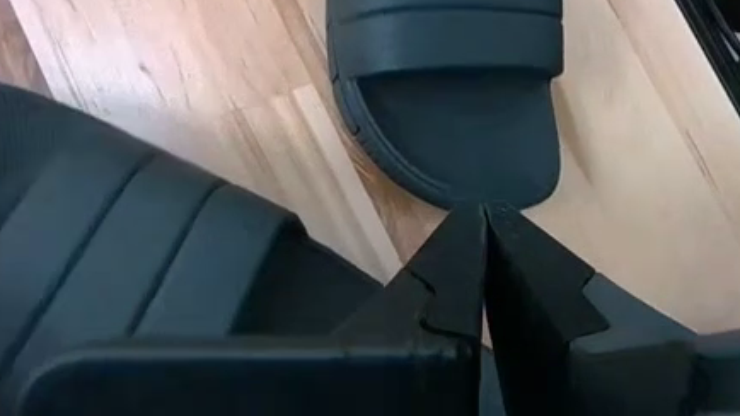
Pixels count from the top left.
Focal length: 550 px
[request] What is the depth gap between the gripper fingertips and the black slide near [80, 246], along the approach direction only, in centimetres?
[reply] Approx. 3 centimetres.
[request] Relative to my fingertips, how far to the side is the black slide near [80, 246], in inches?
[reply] Left by 4 inches.
